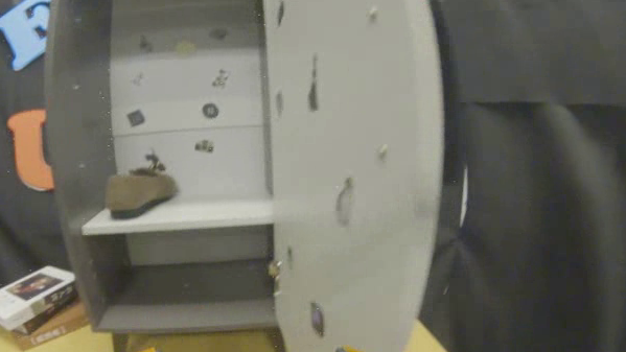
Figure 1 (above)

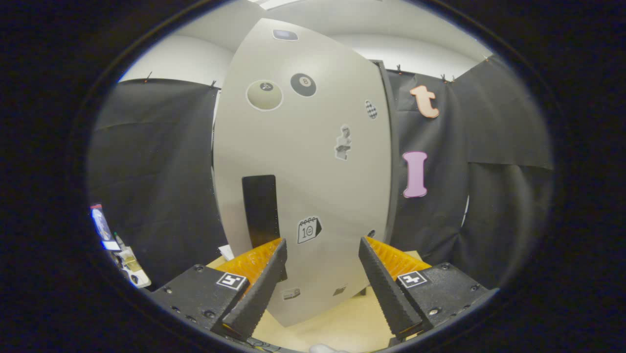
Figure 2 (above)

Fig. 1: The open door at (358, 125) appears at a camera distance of 0.233 meters.
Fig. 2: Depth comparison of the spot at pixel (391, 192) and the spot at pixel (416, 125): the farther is the spot at pixel (416, 125).
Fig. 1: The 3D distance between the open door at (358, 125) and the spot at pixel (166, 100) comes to 0.628 meters.
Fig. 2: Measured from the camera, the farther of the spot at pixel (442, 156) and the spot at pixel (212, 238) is the spot at pixel (212, 238).
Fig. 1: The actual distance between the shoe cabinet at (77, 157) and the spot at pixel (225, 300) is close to 0.437 meters.
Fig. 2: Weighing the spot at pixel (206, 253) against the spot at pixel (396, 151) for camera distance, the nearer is the spot at pixel (396, 151).
